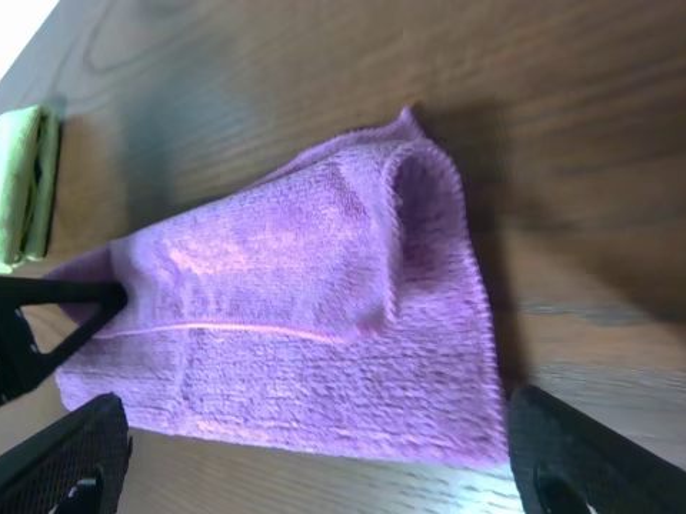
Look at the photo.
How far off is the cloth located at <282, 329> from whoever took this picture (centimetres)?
Around 19.5 cm.
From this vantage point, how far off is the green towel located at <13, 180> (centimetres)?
Around 39.1 cm.
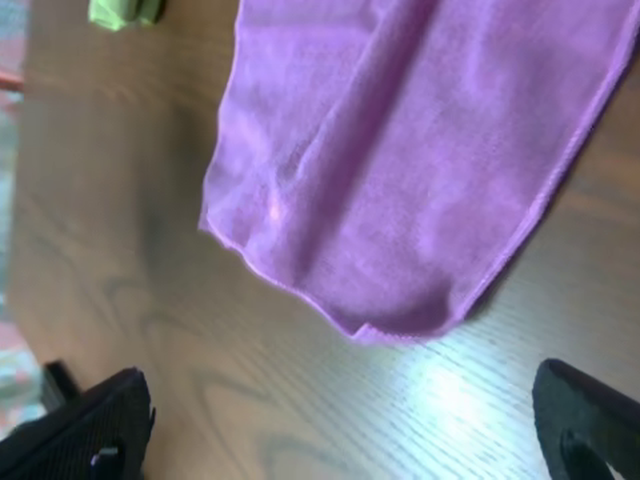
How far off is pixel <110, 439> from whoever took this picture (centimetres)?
Around 8.5 cm.
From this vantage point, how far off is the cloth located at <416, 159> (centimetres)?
Around 22.5 cm.
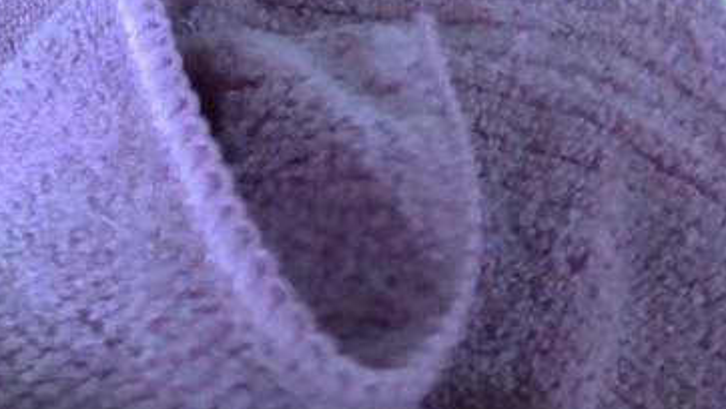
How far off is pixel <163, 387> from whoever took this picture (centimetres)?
Around 5.9 cm.
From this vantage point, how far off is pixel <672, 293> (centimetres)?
Around 10.6 cm.
